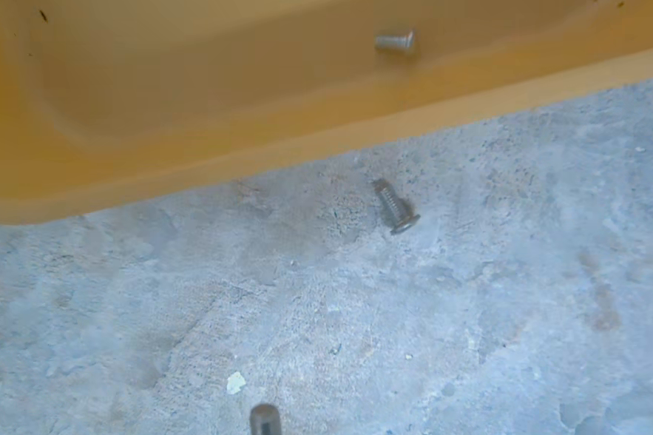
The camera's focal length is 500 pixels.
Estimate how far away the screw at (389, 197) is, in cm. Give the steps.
Real size: about 1.9 cm
Edges: (378, 179), (408, 228)
Apparent size = sqrt((408 - 378)^2 + (228 - 179)^2) = 57 px
Depth = focal length * real size / apparent size = 500 * 1.9 / 57 = 16.7 cm
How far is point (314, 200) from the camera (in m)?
0.178
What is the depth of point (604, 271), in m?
0.169
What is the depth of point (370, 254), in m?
0.178
